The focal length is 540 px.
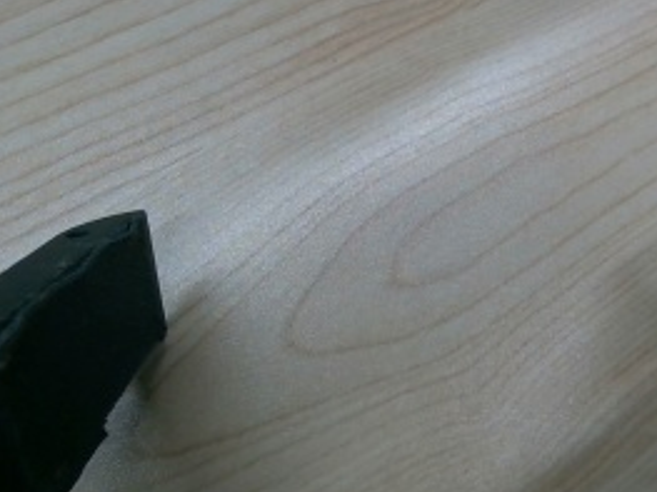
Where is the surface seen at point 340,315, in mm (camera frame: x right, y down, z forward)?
(3, 13, 104)

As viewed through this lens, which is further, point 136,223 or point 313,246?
point 313,246

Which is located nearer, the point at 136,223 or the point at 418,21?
the point at 136,223

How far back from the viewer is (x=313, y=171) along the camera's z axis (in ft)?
0.380

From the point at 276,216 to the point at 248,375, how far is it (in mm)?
32

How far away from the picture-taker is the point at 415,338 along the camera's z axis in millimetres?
101

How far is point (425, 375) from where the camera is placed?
98 millimetres

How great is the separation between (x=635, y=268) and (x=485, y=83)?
0.171 feet

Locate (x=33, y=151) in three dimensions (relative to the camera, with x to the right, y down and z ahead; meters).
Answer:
(-0.062, -0.020, 0.122)

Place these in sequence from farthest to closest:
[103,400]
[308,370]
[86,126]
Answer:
[86,126] > [308,370] > [103,400]

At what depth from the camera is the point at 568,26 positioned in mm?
125

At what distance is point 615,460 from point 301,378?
58mm

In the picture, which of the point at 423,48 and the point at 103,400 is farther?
the point at 423,48

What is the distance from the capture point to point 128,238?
8.2 cm

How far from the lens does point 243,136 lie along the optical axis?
4.72 inches

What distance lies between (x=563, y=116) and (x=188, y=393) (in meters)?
0.097

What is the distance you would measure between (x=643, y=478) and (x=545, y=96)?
8.1 cm

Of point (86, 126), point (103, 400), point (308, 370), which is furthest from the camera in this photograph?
point (86, 126)

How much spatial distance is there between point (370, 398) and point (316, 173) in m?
0.047

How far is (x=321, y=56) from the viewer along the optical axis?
127 millimetres

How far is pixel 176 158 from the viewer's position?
0.391ft

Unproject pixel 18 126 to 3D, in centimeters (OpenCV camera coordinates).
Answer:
(-6.6, -2.6, 12.5)

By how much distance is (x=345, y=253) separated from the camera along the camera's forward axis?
0.108 meters
